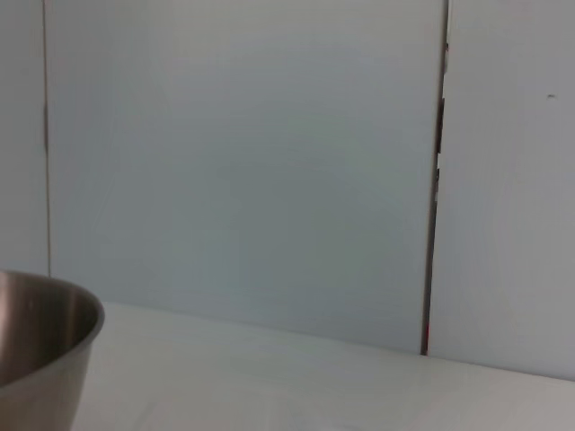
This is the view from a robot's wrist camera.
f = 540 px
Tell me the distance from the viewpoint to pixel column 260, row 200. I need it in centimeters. 48.6
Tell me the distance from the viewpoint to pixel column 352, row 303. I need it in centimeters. 46.6
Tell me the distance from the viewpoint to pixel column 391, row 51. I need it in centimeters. 42.2
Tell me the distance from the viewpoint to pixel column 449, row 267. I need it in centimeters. 43.0
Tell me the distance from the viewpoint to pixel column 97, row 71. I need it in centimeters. 53.7
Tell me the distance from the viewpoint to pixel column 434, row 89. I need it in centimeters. 41.4
